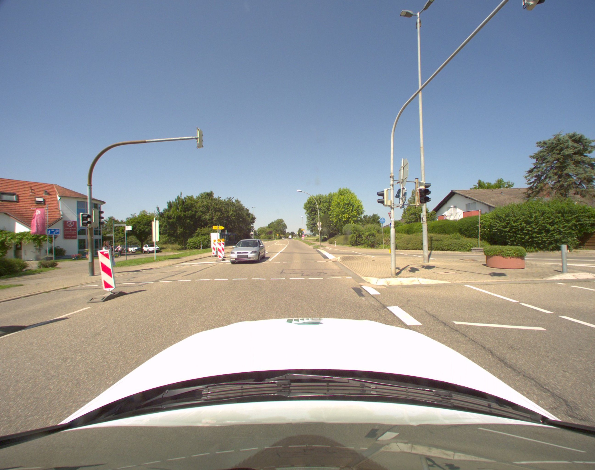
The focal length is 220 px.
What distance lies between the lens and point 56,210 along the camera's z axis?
28733 millimetres

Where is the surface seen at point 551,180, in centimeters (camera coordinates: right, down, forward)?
(1741, -366, 1550)

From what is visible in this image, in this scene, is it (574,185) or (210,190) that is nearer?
(574,185)

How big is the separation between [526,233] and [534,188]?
6154 mm

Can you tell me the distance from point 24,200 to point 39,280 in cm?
2994

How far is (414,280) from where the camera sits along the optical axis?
6.94 metres

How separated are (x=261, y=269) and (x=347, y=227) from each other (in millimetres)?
32654

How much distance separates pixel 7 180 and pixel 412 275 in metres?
46.5

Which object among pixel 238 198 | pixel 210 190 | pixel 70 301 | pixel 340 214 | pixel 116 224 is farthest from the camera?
pixel 238 198

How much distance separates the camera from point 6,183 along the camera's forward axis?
27810 mm

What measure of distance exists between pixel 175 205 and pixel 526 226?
146 ft

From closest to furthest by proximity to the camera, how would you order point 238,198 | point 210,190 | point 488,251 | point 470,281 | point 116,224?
point 470,281 < point 488,251 < point 116,224 < point 210,190 < point 238,198

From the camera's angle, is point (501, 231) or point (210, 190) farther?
point (210, 190)

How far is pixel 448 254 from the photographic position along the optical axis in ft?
49.4

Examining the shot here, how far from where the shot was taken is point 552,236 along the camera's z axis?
45.2 feet

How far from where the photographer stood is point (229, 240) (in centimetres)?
5765

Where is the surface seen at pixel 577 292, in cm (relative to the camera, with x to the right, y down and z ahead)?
(680, 144, 549)

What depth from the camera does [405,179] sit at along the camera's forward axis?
7.15 meters

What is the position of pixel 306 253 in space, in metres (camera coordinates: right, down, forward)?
(0.40, 1.71, 20.04)

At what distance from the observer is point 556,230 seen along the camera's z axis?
13.7 metres

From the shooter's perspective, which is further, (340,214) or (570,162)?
(340,214)

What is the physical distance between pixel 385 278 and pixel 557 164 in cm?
1854

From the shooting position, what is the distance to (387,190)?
8.16m
